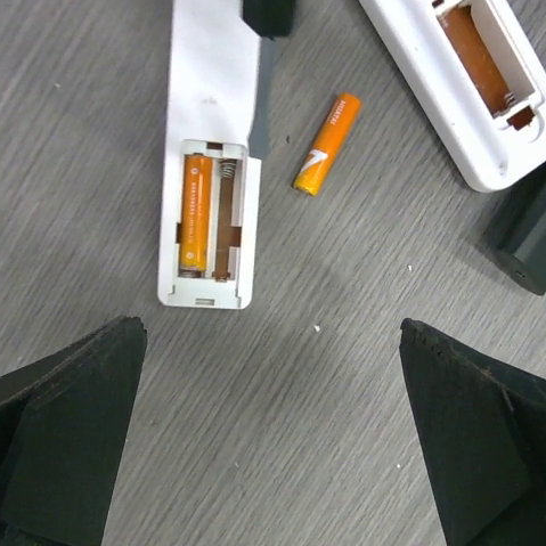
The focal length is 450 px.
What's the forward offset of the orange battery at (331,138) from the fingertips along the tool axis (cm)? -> roughly 7.4 cm
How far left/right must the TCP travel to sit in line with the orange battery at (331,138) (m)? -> 0.023 m to the right
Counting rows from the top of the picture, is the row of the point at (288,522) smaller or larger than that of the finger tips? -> larger
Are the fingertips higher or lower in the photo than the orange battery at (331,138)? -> lower
